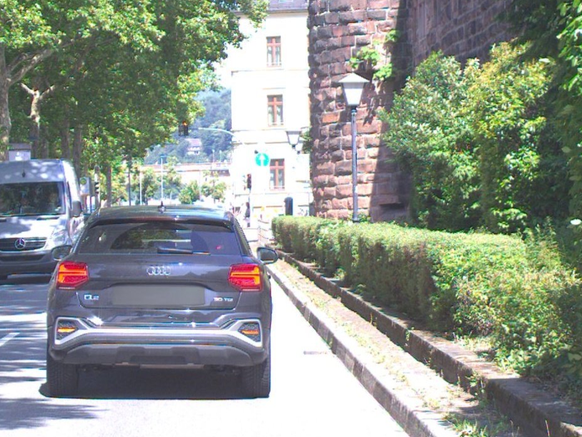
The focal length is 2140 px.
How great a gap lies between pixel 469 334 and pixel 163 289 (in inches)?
155

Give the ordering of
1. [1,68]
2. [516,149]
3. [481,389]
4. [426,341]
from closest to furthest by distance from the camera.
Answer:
[481,389], [426,341], [516,149], [1,68]

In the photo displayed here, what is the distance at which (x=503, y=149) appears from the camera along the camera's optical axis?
4244cm

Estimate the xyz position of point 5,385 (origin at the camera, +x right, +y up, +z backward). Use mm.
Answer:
(-2376, -1382, -17811)

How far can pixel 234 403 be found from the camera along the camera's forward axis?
16371 mm

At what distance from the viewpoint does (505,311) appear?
1791 centimetres

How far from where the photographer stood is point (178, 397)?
16.8m

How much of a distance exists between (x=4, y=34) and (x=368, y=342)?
4983cm

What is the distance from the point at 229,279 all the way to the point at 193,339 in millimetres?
541

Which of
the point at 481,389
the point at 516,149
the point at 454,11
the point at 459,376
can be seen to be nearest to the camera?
the point at 481,389

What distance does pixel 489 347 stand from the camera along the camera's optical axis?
56.8 ft

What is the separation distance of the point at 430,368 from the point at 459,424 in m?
4.28

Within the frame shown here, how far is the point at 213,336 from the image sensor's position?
1597 centimetres

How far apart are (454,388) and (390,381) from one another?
1654mm

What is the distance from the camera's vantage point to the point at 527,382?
45.8ft

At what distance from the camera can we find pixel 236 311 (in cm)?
1609

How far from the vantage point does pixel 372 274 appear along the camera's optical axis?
2986 cm

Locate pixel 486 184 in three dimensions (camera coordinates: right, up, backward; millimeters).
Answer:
(4370, 748, -47810)

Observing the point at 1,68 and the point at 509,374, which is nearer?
the point at 509,374

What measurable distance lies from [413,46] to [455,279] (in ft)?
180

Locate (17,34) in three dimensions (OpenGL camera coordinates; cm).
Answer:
(-882, 587, -6889)

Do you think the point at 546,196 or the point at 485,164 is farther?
the point at 485,164

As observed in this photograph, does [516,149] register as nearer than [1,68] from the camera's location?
Yes
